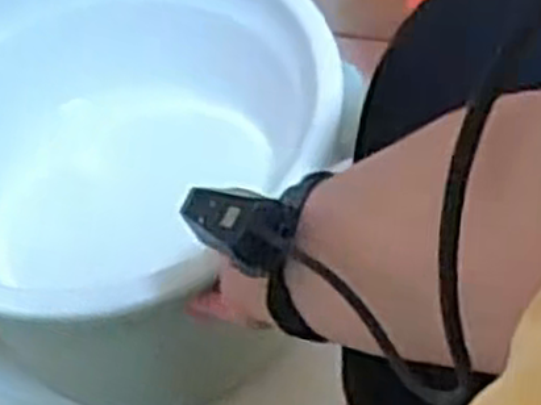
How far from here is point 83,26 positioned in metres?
0.945

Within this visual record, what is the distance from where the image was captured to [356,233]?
0.442 m

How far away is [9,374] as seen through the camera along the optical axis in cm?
94.2

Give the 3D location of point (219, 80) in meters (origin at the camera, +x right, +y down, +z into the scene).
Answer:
(-0.048, -0.112, 0.946)

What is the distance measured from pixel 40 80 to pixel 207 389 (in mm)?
332

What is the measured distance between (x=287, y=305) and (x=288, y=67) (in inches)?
15.20

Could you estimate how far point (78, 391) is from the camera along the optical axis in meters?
0.890

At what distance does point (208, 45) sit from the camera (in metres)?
0.938

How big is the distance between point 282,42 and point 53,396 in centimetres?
38.5

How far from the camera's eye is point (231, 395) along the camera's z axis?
2.933ft

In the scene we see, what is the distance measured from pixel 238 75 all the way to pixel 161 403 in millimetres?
306

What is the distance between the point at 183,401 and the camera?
0.894 meters

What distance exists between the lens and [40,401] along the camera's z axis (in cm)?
92.3

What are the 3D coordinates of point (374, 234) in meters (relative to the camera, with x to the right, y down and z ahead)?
(0.043, 0.014, 0.430)

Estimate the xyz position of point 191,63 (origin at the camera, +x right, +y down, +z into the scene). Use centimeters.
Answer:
(-7.4, -12.9, 95.2)

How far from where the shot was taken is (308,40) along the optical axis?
0.836 metres
